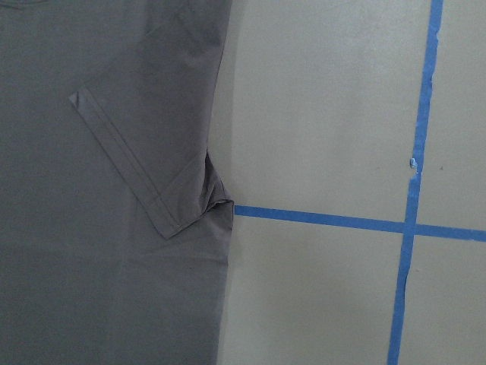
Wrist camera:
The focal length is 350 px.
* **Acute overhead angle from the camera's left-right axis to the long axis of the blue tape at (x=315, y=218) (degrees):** 5°
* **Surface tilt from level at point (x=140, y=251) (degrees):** 1°
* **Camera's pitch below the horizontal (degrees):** 82°
